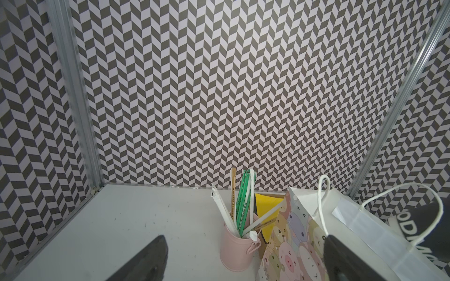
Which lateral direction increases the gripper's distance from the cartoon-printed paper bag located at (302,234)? left
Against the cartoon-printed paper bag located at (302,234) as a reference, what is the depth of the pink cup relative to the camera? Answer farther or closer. farther
